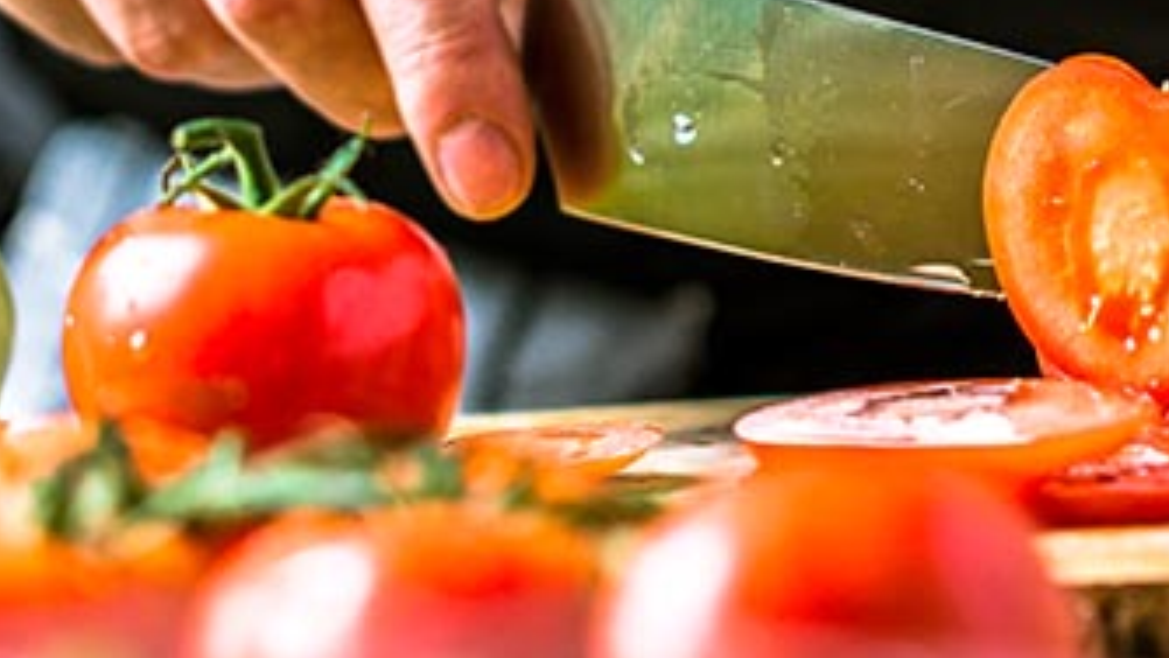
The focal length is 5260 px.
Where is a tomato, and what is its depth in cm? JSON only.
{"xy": [845, 638], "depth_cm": 63.6}
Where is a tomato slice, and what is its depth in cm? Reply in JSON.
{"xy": [953, 425], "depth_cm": 93.6}
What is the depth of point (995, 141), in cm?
99.0
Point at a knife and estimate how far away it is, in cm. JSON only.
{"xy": [803, 120], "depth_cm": 101.9}
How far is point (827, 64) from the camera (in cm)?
101.4
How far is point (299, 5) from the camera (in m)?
1.015
